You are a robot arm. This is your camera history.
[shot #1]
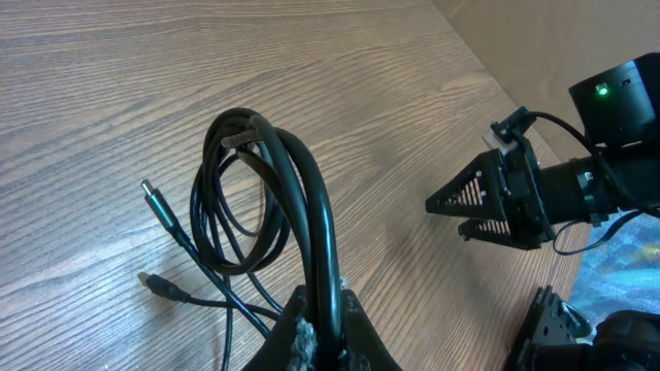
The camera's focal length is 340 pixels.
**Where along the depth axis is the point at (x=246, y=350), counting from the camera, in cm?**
The camera depth at the point at (x=246, y=350) is 28.7cm.

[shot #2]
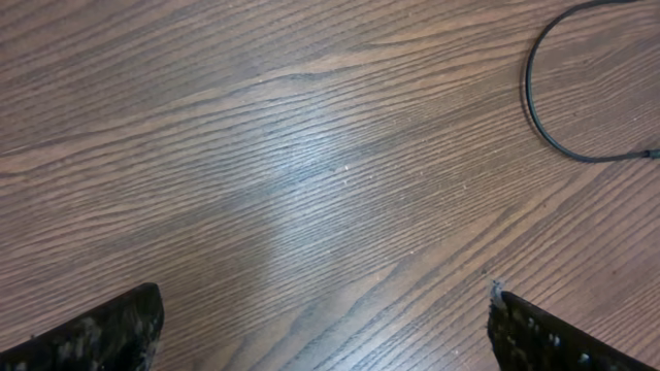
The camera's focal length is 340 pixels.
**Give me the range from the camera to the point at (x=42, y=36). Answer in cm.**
The distance from the camera to the point at (x=42, y=36) comes out to 21.3cm.

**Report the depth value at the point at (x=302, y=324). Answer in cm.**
The depth of the point at (x=302, y=324) is 23.1cm.

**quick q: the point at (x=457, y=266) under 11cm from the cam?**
nope

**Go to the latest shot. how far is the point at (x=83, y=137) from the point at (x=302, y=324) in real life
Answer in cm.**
The vector from the point at (x=302, y=324) to the point at (x=83, y=137) has a length of 18.9cm.

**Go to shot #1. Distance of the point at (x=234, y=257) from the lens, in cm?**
From the lens, the point at (x=234, y=257) is about 31.7cm away.

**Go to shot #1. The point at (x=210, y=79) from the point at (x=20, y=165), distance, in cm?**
distance from the point at (x=210, y=79) to the point at (x=20, y=165) is roughly 20.0cm

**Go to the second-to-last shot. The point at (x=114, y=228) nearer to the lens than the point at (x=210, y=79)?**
yep

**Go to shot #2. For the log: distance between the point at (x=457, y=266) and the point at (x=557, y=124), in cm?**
The 3D distance between the point at (x=457, y=266) and the point at (x=557, y=124) comes to 15.9cm.

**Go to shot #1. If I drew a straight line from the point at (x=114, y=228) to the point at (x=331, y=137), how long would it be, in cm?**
The point at (x=114, y=228) and the point at (x=331, y=137) sit about 27.0cm from each other.

